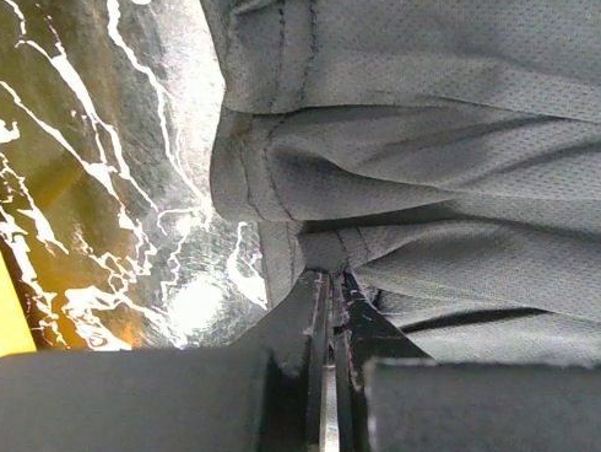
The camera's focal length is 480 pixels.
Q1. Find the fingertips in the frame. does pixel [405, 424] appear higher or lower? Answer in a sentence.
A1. Pixel [405, 424] is lower in the frame.

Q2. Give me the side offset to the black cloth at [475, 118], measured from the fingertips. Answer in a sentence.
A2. The sideways correction needed to align the end effector with the black cloth at [475, 118] is 3.5cm right.

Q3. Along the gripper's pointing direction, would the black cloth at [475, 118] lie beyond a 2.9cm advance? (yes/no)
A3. no

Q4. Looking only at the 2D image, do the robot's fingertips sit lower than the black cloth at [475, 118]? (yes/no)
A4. Yes.

